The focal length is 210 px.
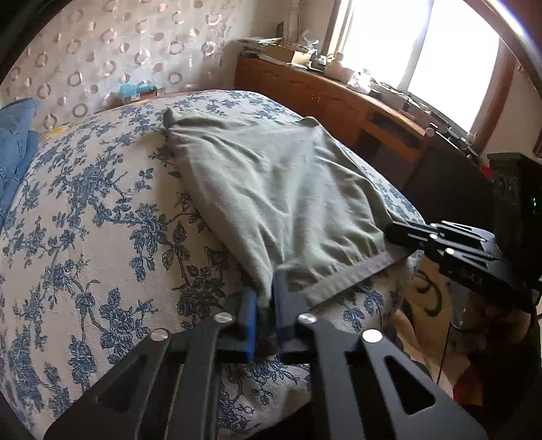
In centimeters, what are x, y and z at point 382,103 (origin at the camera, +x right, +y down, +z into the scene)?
(78.5, -84.5, 107.2)

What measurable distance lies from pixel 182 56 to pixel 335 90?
1.325m

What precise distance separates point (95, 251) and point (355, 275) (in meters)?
0.192

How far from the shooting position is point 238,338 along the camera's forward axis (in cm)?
7.2

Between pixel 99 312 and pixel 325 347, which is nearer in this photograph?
pixel 325 347

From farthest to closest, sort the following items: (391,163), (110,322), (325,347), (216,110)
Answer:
1. (391,163)
2. (216,110)
3. (110,322)
4. (325,347)

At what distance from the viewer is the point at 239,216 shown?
0.141 meters

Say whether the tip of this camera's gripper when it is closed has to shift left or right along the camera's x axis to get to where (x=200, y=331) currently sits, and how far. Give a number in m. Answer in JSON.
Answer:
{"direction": "left", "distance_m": 0.024}

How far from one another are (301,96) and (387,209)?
144.8cm

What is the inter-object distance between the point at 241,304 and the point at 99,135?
31.2cm

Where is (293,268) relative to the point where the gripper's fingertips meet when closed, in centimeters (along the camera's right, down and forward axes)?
(1.8, -0.8, 0.6)

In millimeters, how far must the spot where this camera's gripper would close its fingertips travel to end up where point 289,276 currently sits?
17

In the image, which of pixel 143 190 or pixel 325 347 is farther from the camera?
pixel 143 190

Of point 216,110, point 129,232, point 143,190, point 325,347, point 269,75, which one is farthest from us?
point 269,75

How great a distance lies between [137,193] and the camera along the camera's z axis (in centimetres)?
15.7

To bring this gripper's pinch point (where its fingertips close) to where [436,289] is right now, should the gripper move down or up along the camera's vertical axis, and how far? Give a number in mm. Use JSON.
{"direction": "down", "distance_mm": 127}

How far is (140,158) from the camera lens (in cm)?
19.0

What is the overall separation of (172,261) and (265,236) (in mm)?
65

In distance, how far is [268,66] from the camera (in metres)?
1.356

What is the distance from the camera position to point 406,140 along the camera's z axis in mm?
885

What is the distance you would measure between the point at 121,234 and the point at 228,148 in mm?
131

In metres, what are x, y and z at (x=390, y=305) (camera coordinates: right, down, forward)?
(0.099, 0.061, 0.137)

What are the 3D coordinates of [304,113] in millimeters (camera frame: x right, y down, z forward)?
(275, -826, 1341)

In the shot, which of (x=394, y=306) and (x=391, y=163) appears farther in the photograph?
(x=391, y=163)

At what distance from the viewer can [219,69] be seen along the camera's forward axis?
5.046ft

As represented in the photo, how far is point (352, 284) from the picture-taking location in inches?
5.30

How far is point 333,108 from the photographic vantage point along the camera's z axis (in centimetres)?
115.1
